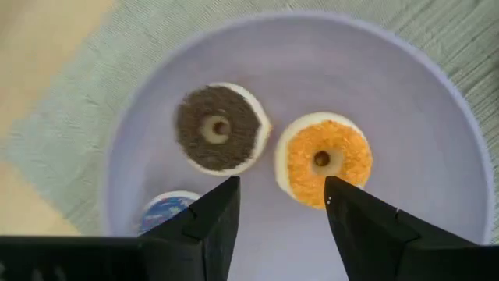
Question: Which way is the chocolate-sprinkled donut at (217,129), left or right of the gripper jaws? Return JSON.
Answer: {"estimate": "left"}

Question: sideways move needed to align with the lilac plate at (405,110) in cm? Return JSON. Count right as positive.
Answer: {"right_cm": 6.8}

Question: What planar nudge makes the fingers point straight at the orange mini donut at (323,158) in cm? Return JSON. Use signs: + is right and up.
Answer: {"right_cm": 2.6, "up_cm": 0.4}

